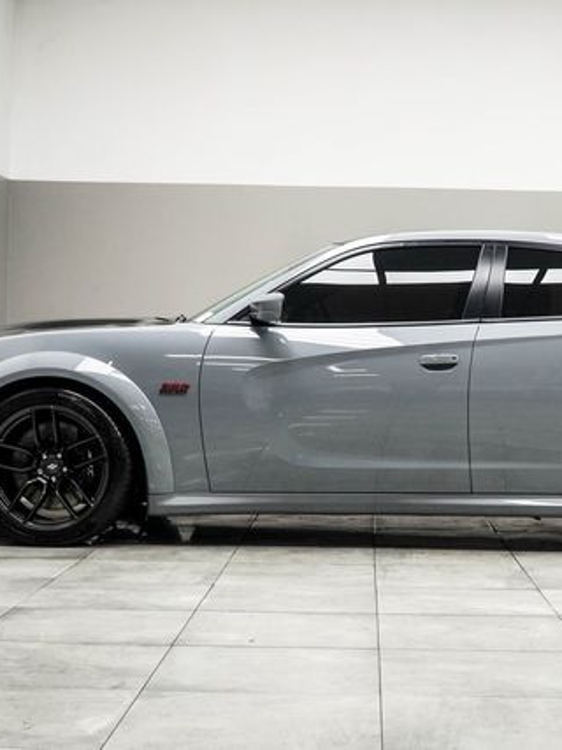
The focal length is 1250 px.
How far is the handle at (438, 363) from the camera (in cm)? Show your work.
Opposite edges: (418, 362), (459, 361)
Actual span ≈ 18.0 cm
Apparent span = √((459 − 418)² + (362 − 361)²) = 41 px
Depth = focal length × actual span ÷ apparent span = 1250 × 18.0 ÷ 41 = 548.8 cm
